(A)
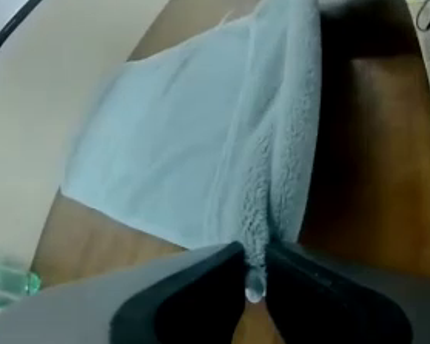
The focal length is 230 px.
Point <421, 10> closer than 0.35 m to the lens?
No.
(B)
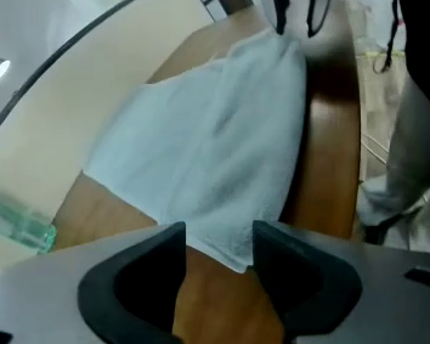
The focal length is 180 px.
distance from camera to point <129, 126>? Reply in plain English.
The depth of point <129, 126> is 0.406 m.
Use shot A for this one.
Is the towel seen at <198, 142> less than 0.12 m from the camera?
No.
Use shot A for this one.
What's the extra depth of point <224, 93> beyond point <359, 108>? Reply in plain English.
Taking point <359, 108> as the reference, point <224, 93> is farther away by 0.101 m.
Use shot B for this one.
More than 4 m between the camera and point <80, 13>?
No.
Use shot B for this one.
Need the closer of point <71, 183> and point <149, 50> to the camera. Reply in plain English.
The nearer to the camera, of point <71, 183> and point <149, 50>, is point <71, 183>.
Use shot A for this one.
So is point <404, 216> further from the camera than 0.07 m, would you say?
Yes.
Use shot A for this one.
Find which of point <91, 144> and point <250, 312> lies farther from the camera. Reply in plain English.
Between point <91, 144> and point <250, 312>, the more distant from the lens is point <91, 144>.
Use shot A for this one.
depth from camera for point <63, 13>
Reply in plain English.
Along the camera's viewing axis, point <63, 13> is 0.419 m out.
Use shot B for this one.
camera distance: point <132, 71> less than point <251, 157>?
No.
